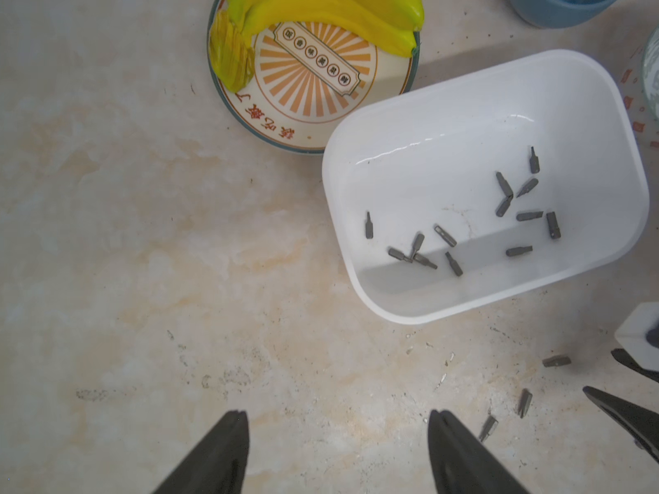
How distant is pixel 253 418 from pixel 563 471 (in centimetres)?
30.4

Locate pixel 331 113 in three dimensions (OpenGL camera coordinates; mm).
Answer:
(2, 123, -277)

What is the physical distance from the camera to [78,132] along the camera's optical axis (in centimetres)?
27.7

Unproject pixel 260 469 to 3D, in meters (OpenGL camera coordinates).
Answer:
(-0.067, -0.201, -0.260)

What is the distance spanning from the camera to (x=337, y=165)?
25.4 cm

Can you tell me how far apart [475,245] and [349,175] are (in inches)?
5.45

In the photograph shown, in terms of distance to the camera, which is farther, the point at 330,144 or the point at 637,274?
the point at 637,274

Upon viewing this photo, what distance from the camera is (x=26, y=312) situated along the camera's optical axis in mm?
265

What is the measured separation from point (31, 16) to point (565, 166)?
54.3 cm

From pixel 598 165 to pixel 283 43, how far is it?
300mm

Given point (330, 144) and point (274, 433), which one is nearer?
point (330, 144)

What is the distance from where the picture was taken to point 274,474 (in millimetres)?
260

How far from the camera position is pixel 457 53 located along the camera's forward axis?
288 mm

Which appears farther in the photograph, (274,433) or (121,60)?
(121,60)

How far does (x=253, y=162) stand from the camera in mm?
278

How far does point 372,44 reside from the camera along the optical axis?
0.282m

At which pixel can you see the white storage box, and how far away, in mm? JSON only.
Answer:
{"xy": [439, 141], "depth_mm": 279}

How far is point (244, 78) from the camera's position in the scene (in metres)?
0.266
